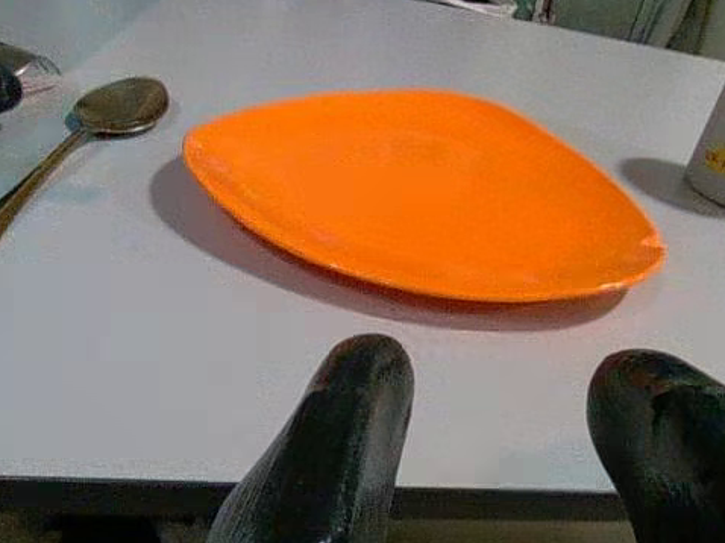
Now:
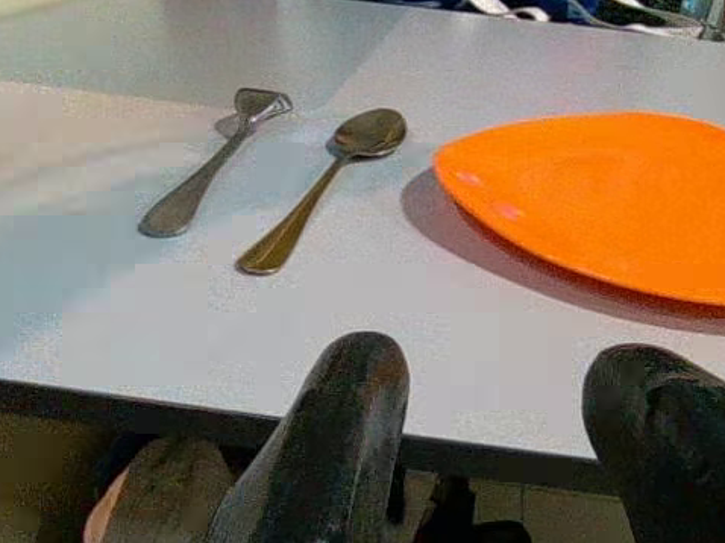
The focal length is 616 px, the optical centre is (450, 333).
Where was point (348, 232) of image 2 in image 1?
[71, 227]
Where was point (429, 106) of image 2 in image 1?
[205, 77]
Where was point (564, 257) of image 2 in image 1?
[324, 252]
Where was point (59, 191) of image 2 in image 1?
out of view
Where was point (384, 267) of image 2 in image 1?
[110, 269]
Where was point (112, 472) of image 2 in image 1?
out of view
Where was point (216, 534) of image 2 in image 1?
on the gripper
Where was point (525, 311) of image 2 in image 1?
[274, 315]
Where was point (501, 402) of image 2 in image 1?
[225, 426]
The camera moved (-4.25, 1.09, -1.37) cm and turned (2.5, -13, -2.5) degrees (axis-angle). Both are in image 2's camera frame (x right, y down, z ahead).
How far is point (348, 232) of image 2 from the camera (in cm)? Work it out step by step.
Match in image 1: (71, 227)
Lens distortion: small
Without the rotation = (71, 227) rotated by (-2.5, 13, 2.5) degrees = (248, 252)
Disparity in x = 248 - 348 = -100 px
Pixels from centre = 248 - 450 = -202 px
Depth = (focal length · move right - pixels from centre · move ahead) / disparity = (616 · (-4.25) - (-202) · (-1.37)) / (-100) = (-2618 - 276.74) / (-100) = -2894.74 / (-100) = 28.9 cm
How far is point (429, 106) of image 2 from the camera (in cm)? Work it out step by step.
Match in image 1: (205, 77)
Lens distortion: small
Without the rotation = (205, 77) rotated by (-2.5, 13, 2.5) degrees = (368, 115)
Disparity in x = 368 - 429 = -61 px
Pixels from centre = 368 - 450 = -82 px
Depth = (focal length · move right - pixels from centre · move ahead) / disparity = (616 · (-4.25) - (-82) · (-1.37)) / (-61) = (-2618 - 112.34) / (-61) = -2730.34 / (-61) = 44.8 cm
